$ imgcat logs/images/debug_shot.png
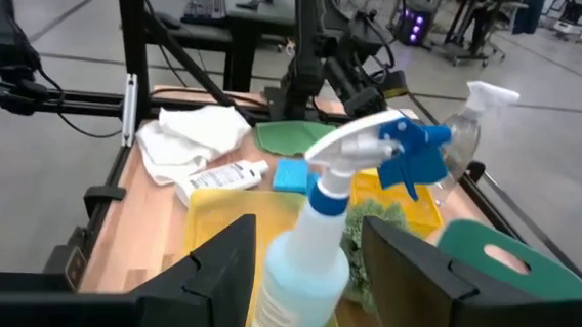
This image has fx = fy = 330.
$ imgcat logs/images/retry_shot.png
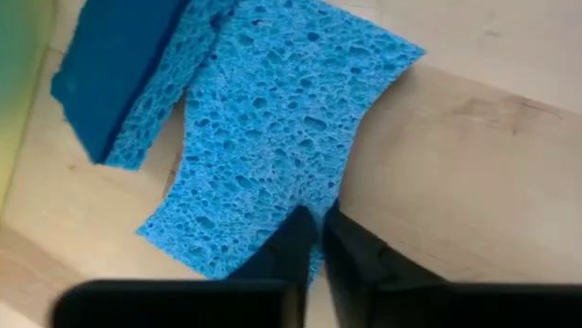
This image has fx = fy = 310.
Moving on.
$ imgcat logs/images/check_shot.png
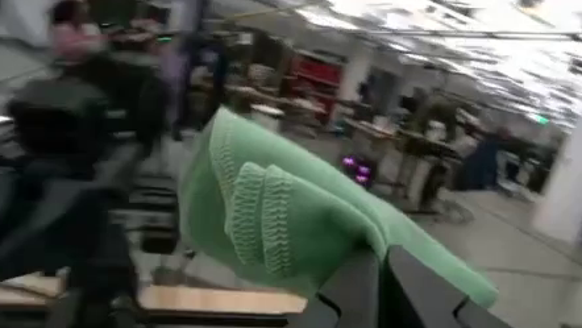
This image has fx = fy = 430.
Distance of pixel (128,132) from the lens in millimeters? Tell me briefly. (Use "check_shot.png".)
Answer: Maybe 384 mm.
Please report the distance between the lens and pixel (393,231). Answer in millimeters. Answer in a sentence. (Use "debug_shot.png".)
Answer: It's about 91 mm away.
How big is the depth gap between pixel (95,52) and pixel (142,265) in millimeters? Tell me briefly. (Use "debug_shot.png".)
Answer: Roughly 2547 mm.
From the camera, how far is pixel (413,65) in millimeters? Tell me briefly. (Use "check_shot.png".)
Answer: 5478 mm, roughly.
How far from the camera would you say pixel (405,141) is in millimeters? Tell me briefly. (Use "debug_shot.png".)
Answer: Maybe 254 mm.
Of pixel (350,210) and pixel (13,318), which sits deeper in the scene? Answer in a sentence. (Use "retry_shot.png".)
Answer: Pixel (13,318), it's more distant.
